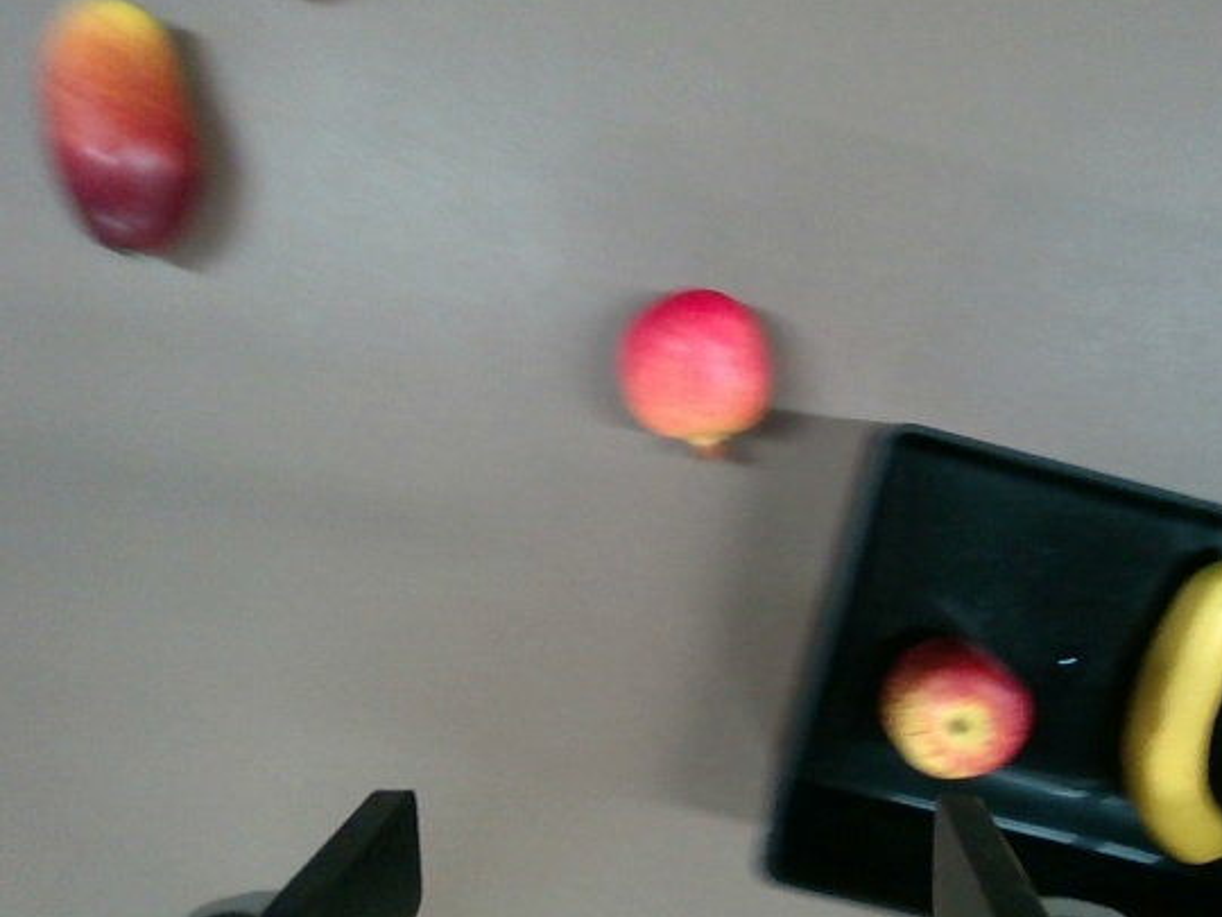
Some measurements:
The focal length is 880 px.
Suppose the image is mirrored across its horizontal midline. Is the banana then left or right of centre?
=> right
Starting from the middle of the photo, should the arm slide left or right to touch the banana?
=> right
